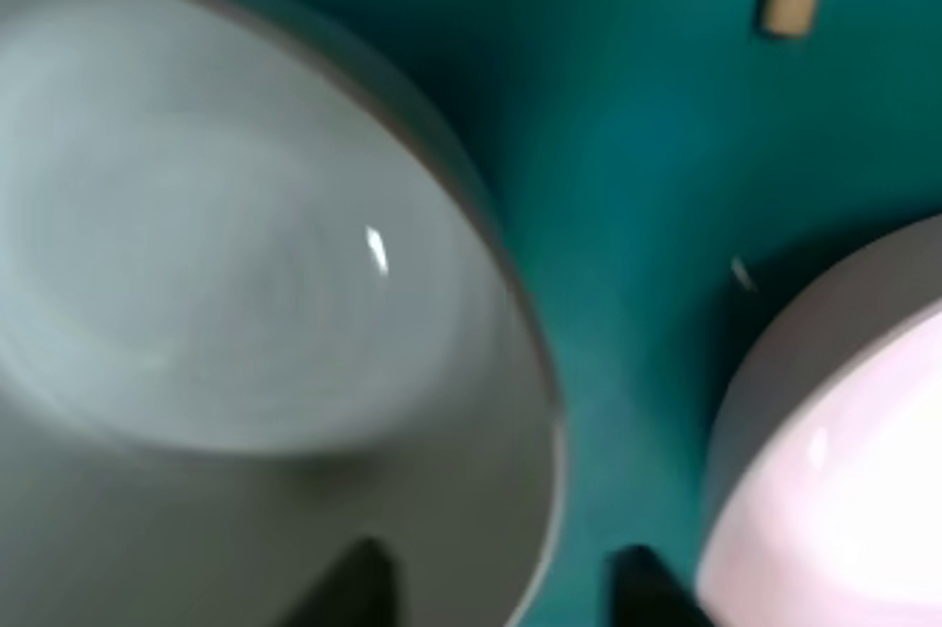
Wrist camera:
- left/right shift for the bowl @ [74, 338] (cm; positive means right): -7
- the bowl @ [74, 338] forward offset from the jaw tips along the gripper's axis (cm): 7
